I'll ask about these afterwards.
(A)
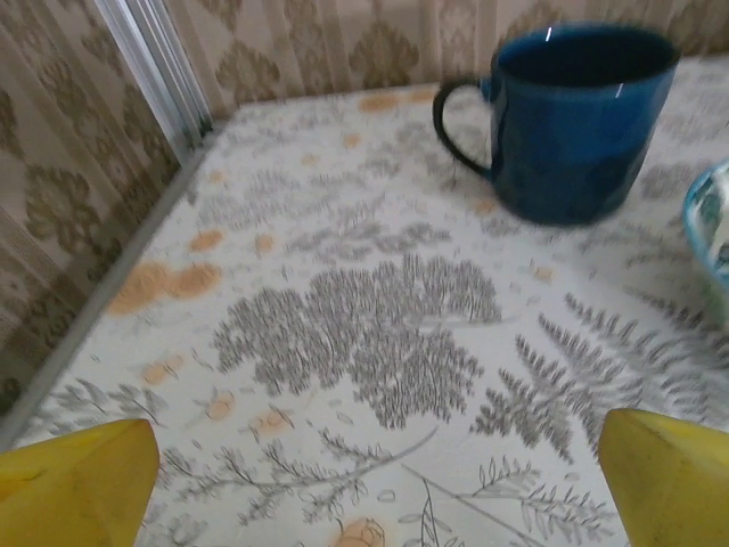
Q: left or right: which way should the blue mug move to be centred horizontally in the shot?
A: left
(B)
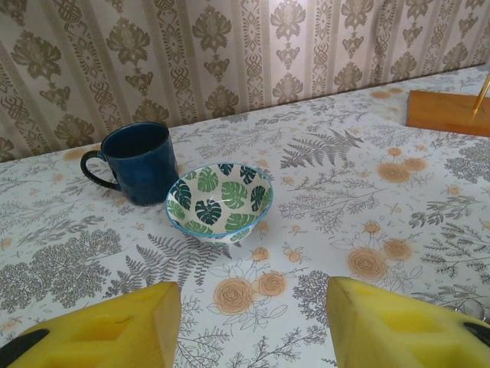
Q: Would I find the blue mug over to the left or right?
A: left
